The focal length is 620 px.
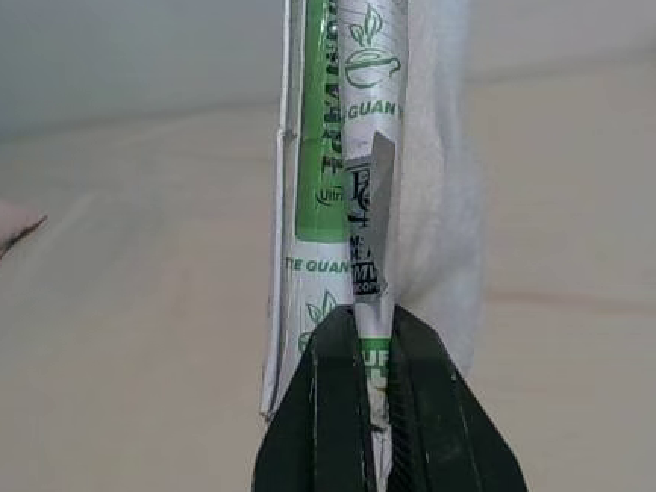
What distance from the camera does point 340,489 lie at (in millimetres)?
68

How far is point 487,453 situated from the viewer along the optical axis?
74mm

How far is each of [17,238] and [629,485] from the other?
2.608ft

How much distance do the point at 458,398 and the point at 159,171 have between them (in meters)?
0.884

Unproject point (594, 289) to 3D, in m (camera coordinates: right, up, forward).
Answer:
(0.239, -0.039, 0.560)

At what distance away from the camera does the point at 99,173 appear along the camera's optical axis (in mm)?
952

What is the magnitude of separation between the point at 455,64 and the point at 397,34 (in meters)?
0.027

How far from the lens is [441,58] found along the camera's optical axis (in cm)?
13.7

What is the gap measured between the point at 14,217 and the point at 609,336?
76.3cm

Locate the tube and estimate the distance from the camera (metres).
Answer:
(350, 121), 0.110 metres

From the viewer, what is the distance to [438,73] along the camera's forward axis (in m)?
0.136

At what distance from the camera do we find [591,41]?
2.952ft

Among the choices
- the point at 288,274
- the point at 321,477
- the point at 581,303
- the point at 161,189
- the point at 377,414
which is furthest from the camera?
the point at 161,189

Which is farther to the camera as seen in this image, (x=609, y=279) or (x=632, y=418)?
(x=609, y=279)

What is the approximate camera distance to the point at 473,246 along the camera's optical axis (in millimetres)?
131

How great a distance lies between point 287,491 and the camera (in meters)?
0.070

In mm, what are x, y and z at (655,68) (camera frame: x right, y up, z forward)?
(446, 242, 854)

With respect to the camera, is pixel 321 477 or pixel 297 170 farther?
pixel 297 170
